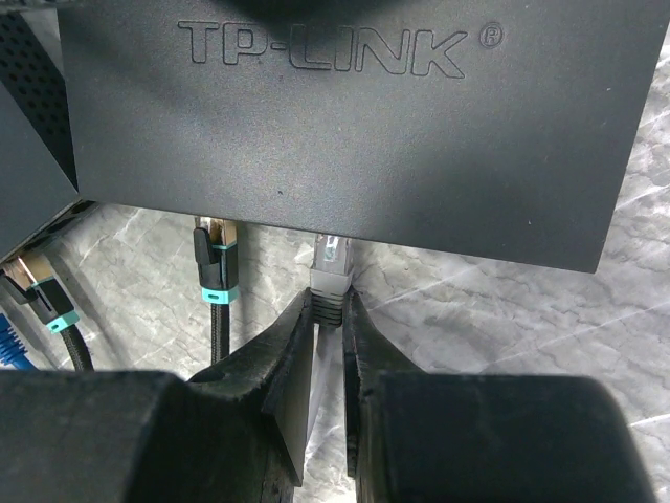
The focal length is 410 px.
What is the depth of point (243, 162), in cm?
11.6
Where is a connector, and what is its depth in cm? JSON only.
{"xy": [331, 272], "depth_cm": 13.9}
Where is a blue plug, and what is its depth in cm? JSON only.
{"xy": [17, 351], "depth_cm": 19.0}
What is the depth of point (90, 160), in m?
0.123
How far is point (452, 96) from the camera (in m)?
0.104
